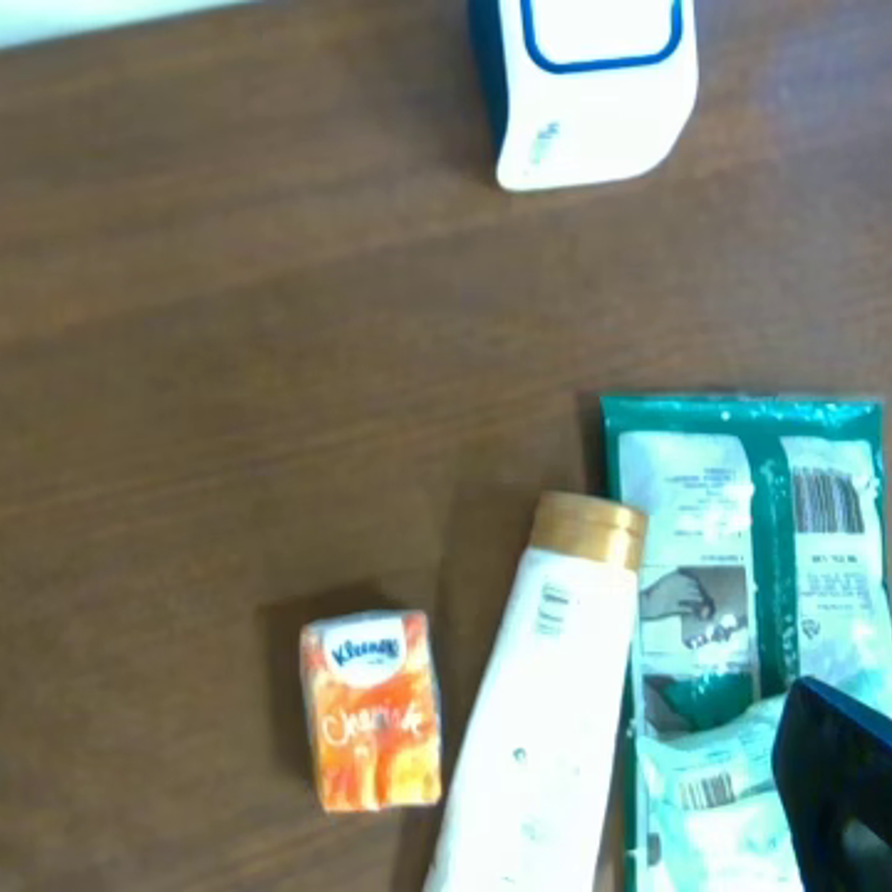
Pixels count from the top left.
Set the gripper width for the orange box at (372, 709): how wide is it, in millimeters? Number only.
53
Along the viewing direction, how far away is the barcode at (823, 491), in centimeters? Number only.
37.7
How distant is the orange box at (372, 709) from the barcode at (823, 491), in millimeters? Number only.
233
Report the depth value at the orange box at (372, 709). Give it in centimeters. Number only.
33.3
